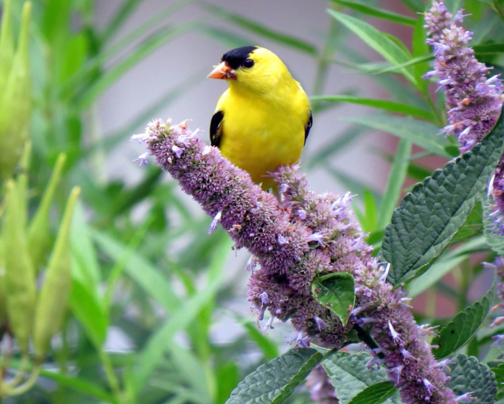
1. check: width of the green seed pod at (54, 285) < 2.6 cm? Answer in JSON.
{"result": true}
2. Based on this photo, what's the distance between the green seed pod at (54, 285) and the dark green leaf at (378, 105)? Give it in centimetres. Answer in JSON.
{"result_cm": 19.1}
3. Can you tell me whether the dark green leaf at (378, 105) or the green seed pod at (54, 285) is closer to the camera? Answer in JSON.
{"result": "dark green leaf"}
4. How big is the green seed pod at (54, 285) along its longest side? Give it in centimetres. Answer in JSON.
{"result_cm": 9.0}
